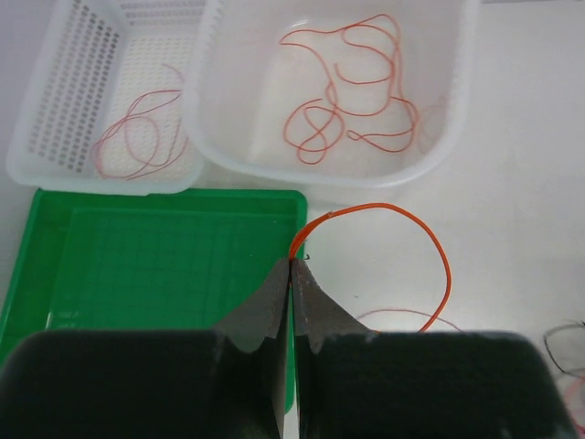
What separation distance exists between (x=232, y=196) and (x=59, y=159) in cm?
26.8

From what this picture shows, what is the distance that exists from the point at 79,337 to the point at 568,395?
0.504 meters

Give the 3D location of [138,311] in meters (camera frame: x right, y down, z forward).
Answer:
(-0.194, 0.116, 0.484)

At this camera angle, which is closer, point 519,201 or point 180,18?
point 519,201

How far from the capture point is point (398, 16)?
507 mm

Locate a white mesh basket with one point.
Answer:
[55, 110]

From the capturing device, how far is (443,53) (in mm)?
388

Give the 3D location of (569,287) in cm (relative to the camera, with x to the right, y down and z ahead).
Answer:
(33.4, 7.2, 40.4)

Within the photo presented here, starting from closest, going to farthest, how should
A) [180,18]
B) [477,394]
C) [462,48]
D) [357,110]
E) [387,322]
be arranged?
[477,394]
[462,48]
[387,322]
[357,110]
[180,18]

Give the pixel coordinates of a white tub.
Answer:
[462, 120]

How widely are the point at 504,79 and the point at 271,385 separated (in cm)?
57.9

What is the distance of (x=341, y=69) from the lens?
0.526 m

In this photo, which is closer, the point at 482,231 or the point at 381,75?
the point at 482,231

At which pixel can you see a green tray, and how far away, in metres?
[138,275], 0.497 metres

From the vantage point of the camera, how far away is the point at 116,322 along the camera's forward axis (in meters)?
0.485

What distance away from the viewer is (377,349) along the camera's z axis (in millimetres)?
33

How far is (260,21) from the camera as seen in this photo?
0.504m

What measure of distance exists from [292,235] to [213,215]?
116 mm

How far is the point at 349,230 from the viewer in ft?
1.528

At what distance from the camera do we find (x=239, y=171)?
35.1 centimetres
